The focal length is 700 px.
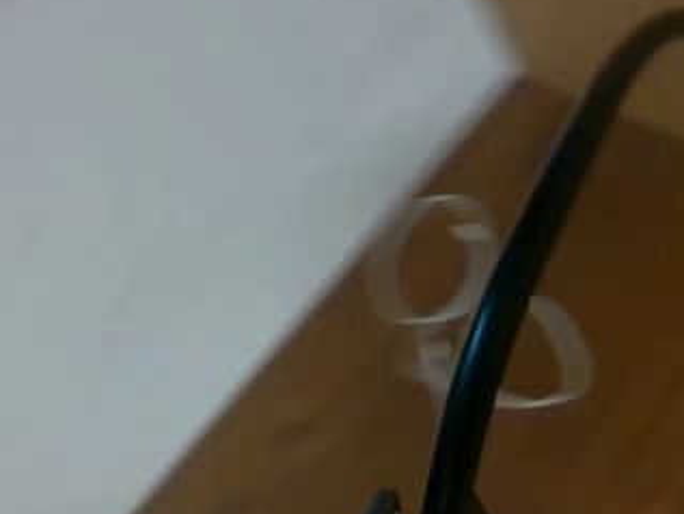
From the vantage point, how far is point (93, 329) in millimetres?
542

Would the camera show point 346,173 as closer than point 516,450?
No

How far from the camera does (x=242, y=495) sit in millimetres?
582

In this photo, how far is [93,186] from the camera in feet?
1.62

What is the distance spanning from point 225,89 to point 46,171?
5.24 inches

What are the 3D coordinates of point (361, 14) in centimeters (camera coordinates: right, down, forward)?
(1.7, -18.7, 55.4)

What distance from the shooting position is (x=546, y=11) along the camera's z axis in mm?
538

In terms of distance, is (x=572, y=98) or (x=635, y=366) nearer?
(x=635, y=366)

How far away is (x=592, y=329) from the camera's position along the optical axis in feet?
1.62

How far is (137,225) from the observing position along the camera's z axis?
524 millimetres

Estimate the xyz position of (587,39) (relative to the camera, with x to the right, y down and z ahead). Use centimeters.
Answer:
(18.7, -16.4, 52.5)

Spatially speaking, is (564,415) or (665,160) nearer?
(564,415)

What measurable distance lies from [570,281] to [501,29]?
23.7cm

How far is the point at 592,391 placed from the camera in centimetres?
47.0

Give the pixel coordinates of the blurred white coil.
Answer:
[458, 314]

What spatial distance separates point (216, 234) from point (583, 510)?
1.115ft

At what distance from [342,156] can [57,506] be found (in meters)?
0.38

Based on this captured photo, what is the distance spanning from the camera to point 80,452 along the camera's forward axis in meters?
0.58
